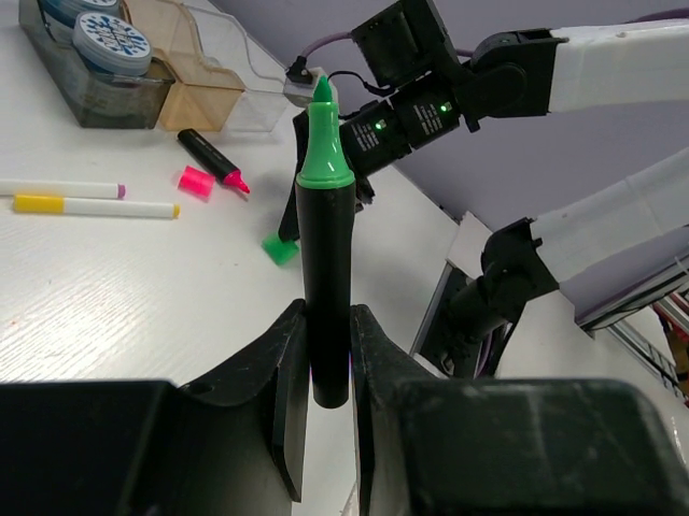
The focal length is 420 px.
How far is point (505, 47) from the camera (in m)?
0.32
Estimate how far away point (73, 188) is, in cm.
33.8
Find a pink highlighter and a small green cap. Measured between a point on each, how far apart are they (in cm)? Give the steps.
Pink highlighter: pixel (210, 156), depth ≈ 44.8 cm
Small green cap: pixel (278, 247), depth ≈ 42.7 cm
Offset across the image ≈ 12.5 cm
Depth offset = 44.8 - 42.7 = 2.1 cm
Straight-line distance = sqrt(offset across the image^2 + depth offset^2) = sqrt(12.5^2 + 2.1^2) = 12.7 cm
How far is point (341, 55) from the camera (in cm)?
72.1
